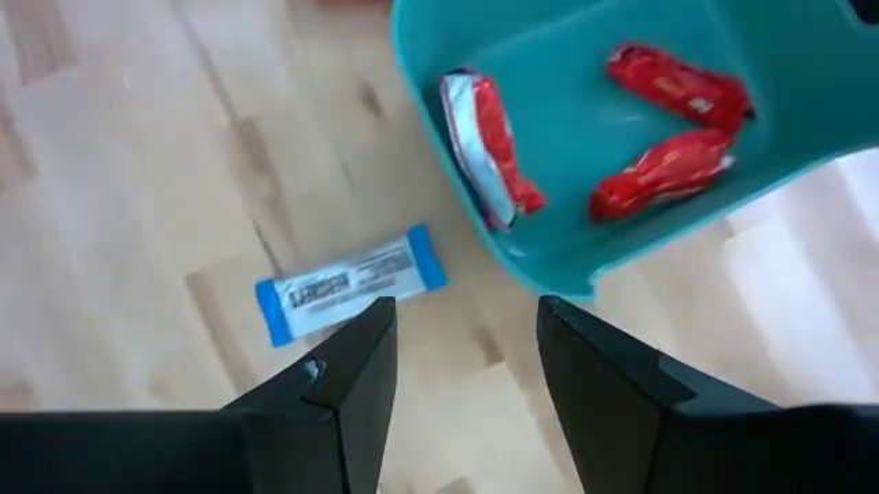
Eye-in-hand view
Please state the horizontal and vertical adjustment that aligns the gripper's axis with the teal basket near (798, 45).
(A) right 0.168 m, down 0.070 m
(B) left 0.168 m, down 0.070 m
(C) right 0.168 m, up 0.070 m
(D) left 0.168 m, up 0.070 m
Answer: (C)
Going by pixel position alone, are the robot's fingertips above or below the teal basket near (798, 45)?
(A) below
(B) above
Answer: (A)
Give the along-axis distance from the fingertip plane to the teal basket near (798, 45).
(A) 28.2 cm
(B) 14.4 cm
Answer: (B)
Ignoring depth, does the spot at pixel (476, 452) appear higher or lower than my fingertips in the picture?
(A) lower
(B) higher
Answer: (A)
